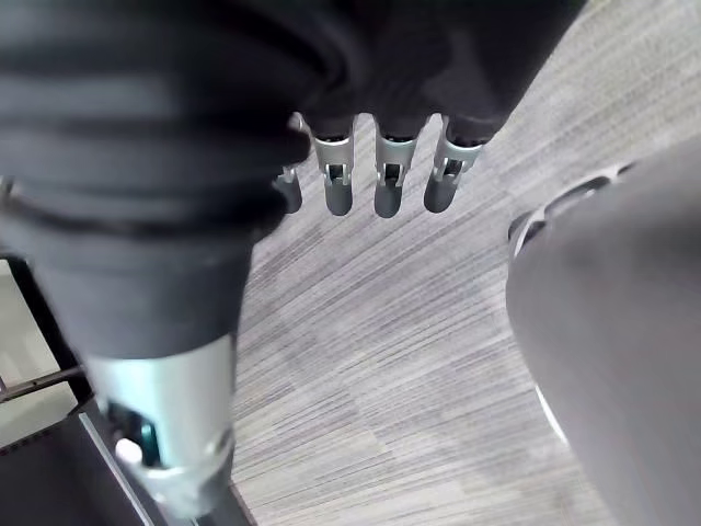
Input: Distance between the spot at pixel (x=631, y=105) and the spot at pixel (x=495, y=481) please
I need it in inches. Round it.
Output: 25
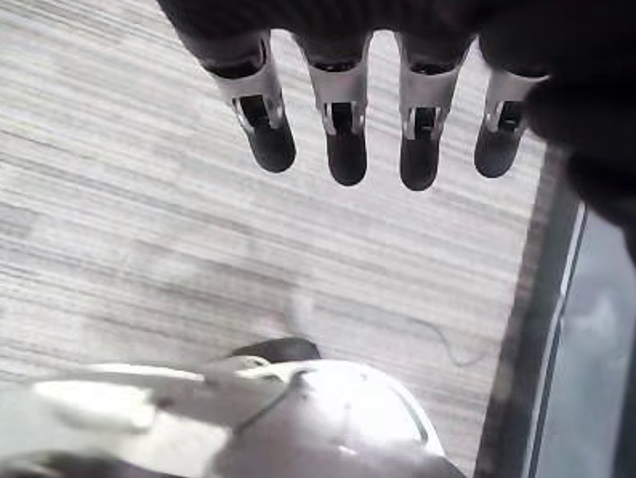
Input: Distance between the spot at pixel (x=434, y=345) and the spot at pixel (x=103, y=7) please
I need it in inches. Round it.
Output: 22
